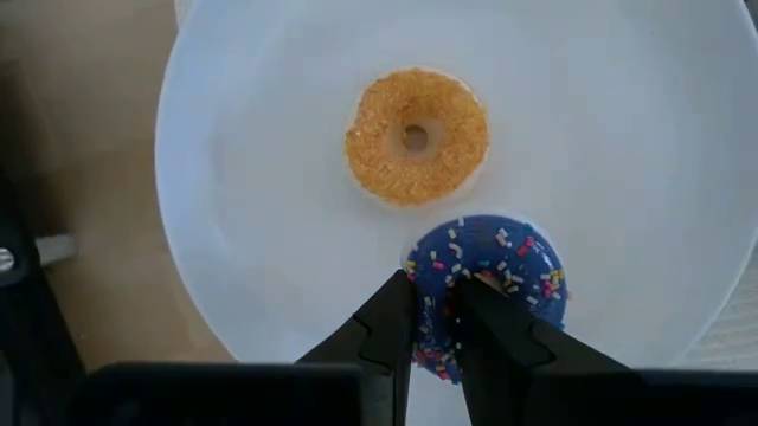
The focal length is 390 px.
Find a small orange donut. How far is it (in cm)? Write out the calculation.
Location: (417, 136)
Endpoints: (390, 203), (445, 75)
Size in pixels = √((445 − 390)² + (203 − 75)²) = 139 px
Actual size ≈ 4.2 cm
Distance from the camera = focal length × actual size ÷ size in pixels = 390 × 4.2 ÷ 139 = 11.8 cm
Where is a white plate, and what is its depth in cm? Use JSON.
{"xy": [614, 82], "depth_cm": 13.2}
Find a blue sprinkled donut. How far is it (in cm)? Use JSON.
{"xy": [486, 244], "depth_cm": 9.0}
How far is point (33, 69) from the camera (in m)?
0.154
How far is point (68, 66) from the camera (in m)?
0.152
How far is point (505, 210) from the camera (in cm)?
14.4
